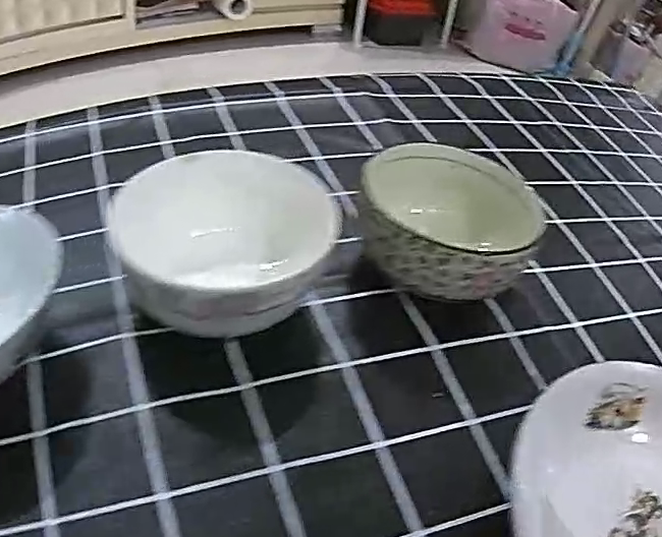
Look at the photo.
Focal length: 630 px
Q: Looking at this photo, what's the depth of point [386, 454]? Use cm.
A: 27.7
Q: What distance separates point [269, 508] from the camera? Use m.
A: 0.248
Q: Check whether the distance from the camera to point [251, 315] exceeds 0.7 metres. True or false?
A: False.
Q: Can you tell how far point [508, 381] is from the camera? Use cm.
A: 32.0
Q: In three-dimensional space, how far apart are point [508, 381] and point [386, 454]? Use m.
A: 0.086
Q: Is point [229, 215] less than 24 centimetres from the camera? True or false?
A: False.
